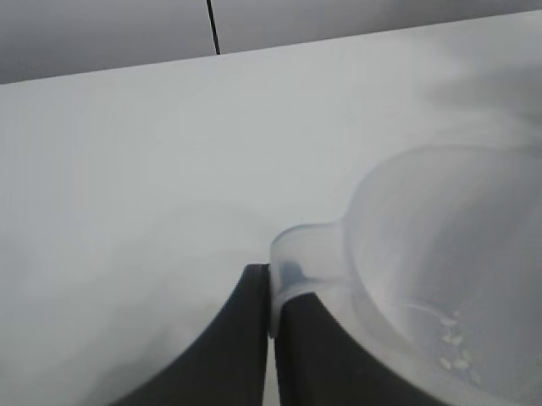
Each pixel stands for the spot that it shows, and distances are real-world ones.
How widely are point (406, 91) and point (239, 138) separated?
0.13 m

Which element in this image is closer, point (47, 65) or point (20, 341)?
point (20, 341)

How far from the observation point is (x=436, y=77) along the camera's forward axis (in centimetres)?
32.9

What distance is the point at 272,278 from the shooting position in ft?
0.35

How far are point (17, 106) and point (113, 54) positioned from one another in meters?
0.12

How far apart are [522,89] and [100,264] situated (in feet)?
0.98

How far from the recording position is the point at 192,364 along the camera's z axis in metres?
0.07

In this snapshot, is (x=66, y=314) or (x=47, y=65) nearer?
(x=66, y=314)

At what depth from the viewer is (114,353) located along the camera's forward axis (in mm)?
204

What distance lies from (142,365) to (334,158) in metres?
0.16

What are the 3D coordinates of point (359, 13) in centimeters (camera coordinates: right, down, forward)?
(8.4, -18.1, 44.6)

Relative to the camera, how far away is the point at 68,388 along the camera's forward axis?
0.637ft

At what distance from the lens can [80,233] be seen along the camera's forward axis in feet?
0.84

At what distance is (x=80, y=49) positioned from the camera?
0.44 m

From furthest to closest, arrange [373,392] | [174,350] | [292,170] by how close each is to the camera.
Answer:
[292,170] → [174,350] → [373,392]

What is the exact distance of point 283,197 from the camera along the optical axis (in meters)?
0.26

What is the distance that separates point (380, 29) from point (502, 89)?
0.18 metres

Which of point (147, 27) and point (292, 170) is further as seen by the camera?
point (147, 27)

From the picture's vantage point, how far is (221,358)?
0.07 metres

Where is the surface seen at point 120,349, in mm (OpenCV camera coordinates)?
(-73, 74, 205)

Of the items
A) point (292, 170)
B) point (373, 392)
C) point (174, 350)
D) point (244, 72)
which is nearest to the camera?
point (373, 392)

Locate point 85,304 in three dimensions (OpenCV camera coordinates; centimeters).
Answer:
(-9.7, 5.7, 22.3)
